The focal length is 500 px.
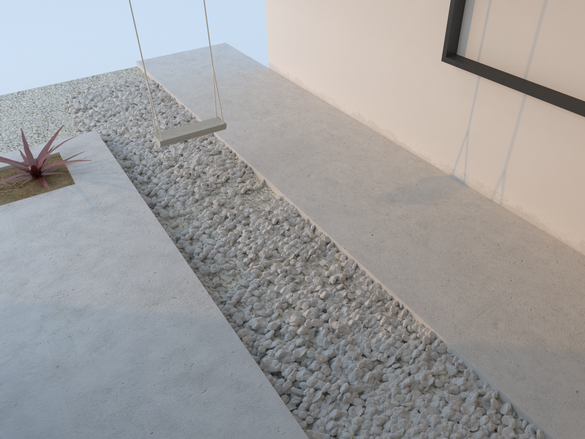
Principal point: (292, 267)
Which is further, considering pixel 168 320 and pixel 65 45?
pixel 65 45

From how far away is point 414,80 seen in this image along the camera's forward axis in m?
3.45

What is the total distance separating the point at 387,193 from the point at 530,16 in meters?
1.25

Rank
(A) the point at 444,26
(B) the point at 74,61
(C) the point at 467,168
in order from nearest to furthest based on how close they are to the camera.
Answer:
1. (A) the point at 444,26
2. (C) the point at 467,168
3. (B) the point at 74,61

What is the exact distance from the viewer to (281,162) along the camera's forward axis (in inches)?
146

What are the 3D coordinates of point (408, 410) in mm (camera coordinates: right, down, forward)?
(487, 604, 2125)

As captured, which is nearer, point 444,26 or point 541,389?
point 541,389

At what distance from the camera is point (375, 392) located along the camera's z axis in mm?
2180

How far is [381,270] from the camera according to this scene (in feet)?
9.05

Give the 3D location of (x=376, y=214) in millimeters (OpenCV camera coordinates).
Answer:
(525, -333, 3164)

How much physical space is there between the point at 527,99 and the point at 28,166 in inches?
128

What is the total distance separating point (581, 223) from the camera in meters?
2.75

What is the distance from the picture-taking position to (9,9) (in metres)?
10.3

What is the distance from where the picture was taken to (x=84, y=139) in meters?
3.97

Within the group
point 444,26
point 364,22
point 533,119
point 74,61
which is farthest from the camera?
point 74,61

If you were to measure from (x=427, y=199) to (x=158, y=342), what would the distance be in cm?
193

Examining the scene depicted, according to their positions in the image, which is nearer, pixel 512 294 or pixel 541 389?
pixel 541 389

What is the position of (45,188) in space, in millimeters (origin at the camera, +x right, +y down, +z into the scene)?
(-1693, -541, 3464)

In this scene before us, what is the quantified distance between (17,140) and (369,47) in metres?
2.98

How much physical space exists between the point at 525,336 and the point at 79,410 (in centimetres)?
201

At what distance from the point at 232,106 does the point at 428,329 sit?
9.64 ft

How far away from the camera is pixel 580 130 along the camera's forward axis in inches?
101

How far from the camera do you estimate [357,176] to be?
11.5 ft
